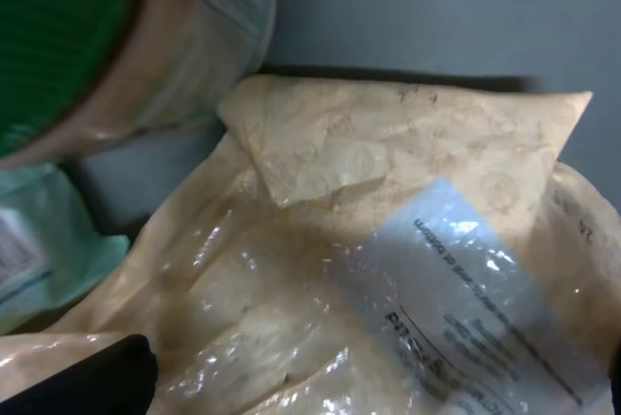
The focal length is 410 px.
If the gripper's shell got scuffed by the green pack located at (x=36, y=254), which side, left or right in the camera's view, would the scuff least likely be on?
Options: right | left

right

After mirroring the image top-to-bottom, is the green pack located at (x=36, y=254) on the left or right side?
Options: right | left

left

